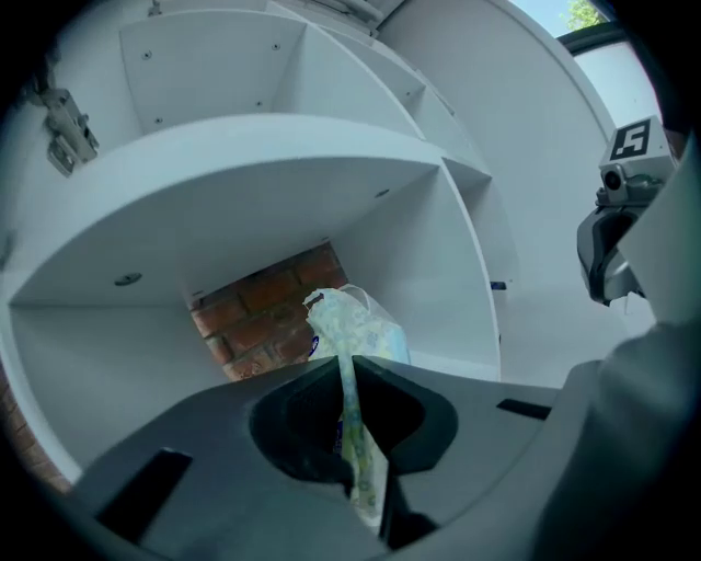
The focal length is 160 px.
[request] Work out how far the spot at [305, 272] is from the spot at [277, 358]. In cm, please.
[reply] ~19.8 centimetres
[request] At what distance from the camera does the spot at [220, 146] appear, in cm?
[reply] Maybe 3.6 centimetres.
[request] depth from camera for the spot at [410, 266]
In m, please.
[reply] About 0.197 metres.
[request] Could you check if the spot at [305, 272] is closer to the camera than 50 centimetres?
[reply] yes
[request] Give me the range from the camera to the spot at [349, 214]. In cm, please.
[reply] I'd say 17.2 centimetres.
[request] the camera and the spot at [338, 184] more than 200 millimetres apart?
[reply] no
